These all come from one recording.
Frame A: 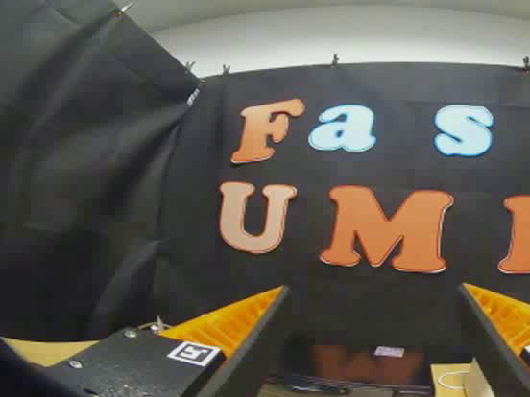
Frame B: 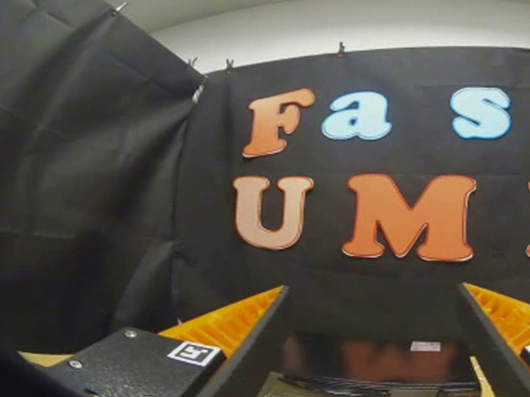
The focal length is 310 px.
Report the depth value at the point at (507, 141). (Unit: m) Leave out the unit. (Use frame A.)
0.723

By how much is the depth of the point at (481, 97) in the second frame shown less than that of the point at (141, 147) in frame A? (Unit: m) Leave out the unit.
0.476

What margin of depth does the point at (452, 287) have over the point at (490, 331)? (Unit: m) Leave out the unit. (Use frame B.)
0.603

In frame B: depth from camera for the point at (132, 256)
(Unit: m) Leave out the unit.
1.103

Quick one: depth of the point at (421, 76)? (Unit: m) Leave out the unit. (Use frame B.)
0.865

